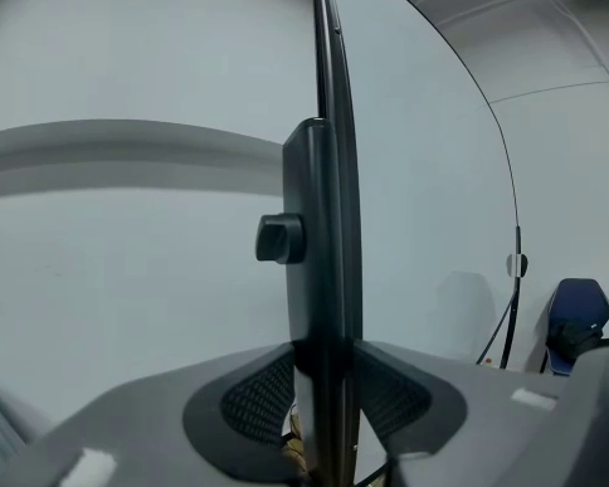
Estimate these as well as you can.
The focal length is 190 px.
additional distance the spot at pixel x=180, y=263 beyond the spot at pixel x=300, y=253: 45.7cm.
additional distance the spot at pixel x=257, y=283 beyond the spot at pixel x=208, y=326: 12.6cm.
the spot at pixel x=261, y=180 depth value: 73.9cm.
distance the spot at pixel x=257, y=283 to the spot at pixel x=300, y=253: 66.0cm.
depth reading for the spot at pixel x=220, y=321: 61.5cm.
the spot at pixel x=180, y=263 to the spot at pixel x=220, y=321 straight line: 23.8cm.
